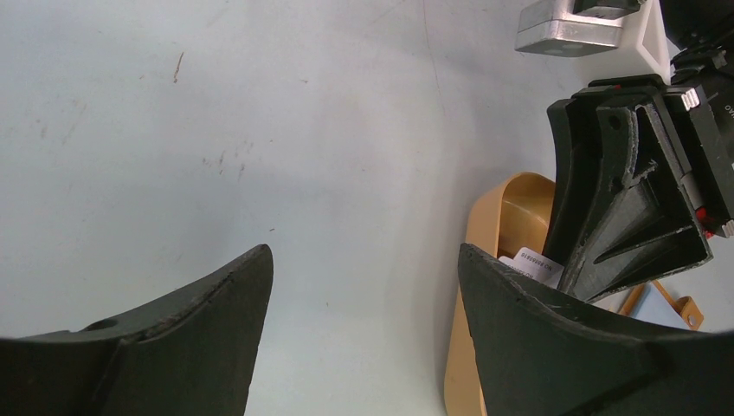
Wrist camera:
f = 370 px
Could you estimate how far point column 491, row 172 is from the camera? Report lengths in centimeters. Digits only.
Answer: 31.6
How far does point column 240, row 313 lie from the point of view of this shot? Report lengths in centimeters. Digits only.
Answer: 11.1
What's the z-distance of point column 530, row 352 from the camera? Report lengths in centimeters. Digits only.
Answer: 8.4
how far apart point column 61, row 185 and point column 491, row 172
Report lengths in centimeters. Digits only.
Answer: 29.4
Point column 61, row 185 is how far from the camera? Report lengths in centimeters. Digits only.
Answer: 19.4
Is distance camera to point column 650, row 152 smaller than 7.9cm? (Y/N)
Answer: N
